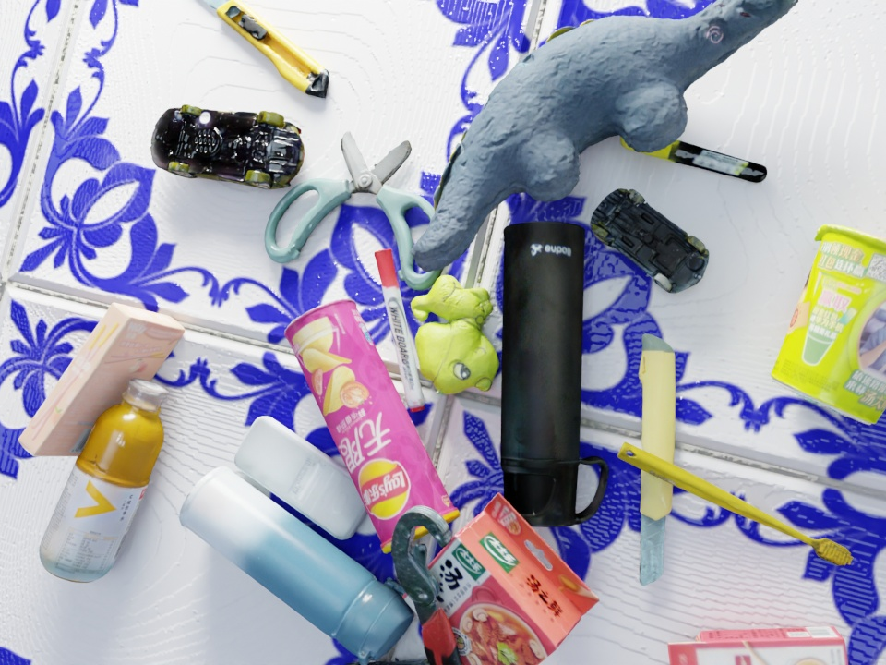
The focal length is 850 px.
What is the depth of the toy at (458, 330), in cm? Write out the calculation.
Opposite edges: (452, 275), (452, 394)
Real span across the view ~ 10.4 cm
Apparent span = 394 - 275 = 119 px
Depth = focal length * real span / apparent span = 850 * 10.4 / 119 = 74.3 cm
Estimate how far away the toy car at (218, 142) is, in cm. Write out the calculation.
Opposite edges: (153, 133), (304, 155)
Real span across the view ~ 14.6 cm
Apparent span = sqrt((304 - 153)**2 + (155 - 133)**2) = 153 px
Depth = focal length * real span / apparent span = 850 * 14.6 / 153 = 81.1 cm
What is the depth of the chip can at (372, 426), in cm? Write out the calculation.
Opposite edges: (344, 299), (450, 522)
Real span across the view ~ 21.2 cm
Apparent span = sqrt((450 - 344)**2 + (522 - 299)**2) = 247 px
Depth = focal length * real span / apparent span = 850 * 21.2 / 247 = 73.0 cm
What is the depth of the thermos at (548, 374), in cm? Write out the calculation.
Opposite edges: (531, 222), (560, 526)
Real span across the view ~ 25.3 cm
Apparent span = sqrt((560 - 531)**2 + (526 - 222)**2) = 305 px
Depth = focal length * real span / apparent span = 850 * 25.3 / 305 = 70.5 cm
